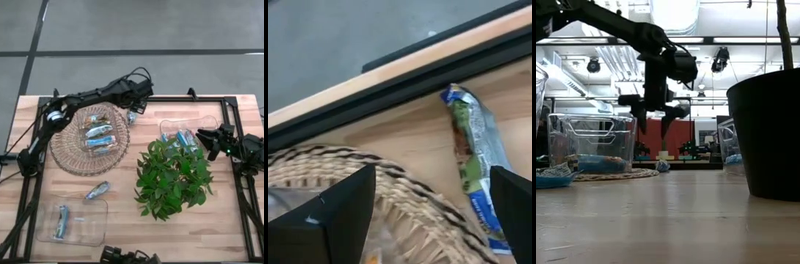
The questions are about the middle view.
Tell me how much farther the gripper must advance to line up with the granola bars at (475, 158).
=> about 0.061 metres
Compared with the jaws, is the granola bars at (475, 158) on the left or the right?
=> right
